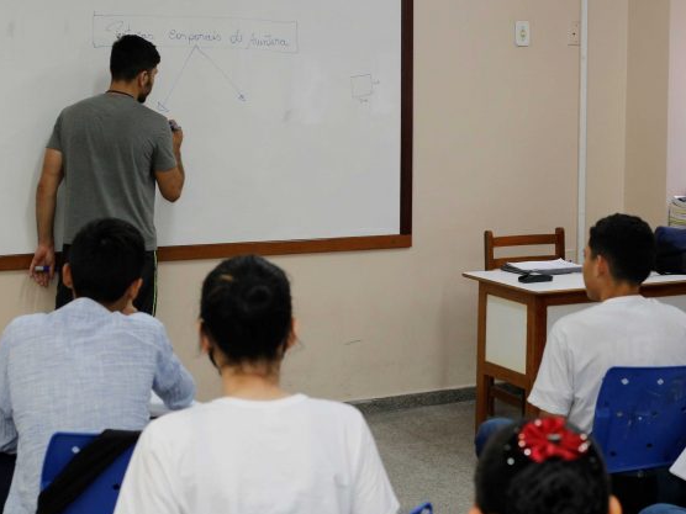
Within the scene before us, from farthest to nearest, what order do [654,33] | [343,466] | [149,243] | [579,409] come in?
1. [654,33]
2. [149,243]
3. [579,409]
4. [343,466]

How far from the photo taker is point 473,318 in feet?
19.9

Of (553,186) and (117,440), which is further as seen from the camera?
(553,186)

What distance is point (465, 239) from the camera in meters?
5.97

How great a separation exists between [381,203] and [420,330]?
64cm

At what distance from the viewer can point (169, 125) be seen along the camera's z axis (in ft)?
16.6

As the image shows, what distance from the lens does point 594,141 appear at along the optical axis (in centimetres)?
627

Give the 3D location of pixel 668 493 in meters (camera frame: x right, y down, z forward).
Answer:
(0.82, 0.60, 3.14)

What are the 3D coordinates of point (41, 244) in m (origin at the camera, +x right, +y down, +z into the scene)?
(-1.17, -0.05, 4.98)

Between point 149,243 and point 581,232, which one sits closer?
point 149,243

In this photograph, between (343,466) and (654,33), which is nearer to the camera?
(343,466)

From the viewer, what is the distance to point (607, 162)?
6335 mm

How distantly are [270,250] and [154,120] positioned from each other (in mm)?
872

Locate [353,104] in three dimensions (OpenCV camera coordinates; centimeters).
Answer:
(5, -68, 560)

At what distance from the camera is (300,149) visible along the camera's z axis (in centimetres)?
552

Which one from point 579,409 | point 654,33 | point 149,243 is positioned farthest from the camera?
point 654,33

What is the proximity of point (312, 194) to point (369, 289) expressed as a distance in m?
0.54

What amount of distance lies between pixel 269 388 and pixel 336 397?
12.3 feet

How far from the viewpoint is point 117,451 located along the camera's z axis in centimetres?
238

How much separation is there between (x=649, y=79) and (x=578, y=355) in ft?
10.9

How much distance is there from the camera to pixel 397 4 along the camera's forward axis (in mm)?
5654

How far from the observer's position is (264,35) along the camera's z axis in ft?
17.6

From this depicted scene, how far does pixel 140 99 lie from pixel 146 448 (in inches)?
123
